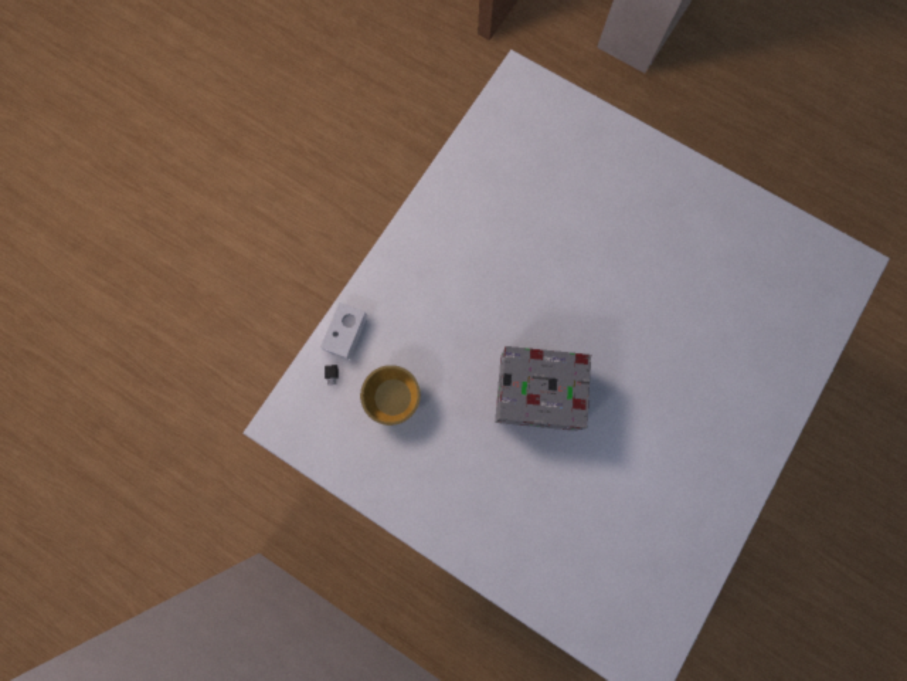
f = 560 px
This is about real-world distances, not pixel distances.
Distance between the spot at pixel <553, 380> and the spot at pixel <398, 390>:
23 centimeters
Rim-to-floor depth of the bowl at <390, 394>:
4 centimeters
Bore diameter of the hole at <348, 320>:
2 centimeters
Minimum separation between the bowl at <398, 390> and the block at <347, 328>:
5 centimeters
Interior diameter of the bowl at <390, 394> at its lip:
8 centimeters
